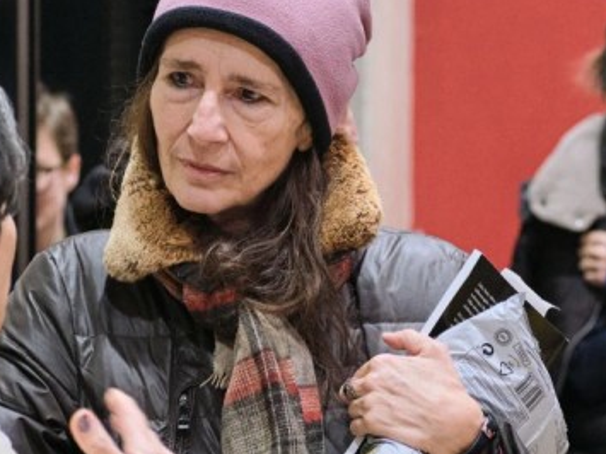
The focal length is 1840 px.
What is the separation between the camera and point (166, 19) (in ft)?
7.05

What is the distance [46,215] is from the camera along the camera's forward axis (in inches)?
171

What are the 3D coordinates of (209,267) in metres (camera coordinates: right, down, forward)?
(-0.11, 0.05, 2.10)

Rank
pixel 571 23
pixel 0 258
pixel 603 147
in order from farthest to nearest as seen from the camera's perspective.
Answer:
pixel 571 23
pixel 603 147
pixel 0 258

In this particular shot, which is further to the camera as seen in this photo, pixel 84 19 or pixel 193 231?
pixel 84 19

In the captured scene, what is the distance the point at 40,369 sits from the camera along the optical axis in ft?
6.80

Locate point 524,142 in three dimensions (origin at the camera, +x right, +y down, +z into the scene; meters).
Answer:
(0.67, -0.25, 5.52)

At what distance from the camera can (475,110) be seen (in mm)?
5558

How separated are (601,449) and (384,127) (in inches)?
62.2

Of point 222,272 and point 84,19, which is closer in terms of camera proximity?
point 222,272

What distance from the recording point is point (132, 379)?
2084 mm

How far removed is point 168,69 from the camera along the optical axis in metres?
2.18

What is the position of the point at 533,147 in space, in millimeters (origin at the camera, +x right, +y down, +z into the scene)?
(691, -238, 5519)

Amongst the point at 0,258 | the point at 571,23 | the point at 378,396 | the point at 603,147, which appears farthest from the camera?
the point at 571,23

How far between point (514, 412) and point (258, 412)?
0.97 ft

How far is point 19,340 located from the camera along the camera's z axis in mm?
2091

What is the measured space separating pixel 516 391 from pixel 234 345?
33cm

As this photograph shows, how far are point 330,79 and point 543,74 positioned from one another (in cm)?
342

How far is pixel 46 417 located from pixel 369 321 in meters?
0.40

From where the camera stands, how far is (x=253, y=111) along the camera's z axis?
215 cm

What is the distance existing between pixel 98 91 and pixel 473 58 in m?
1.38

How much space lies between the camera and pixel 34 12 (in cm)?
371
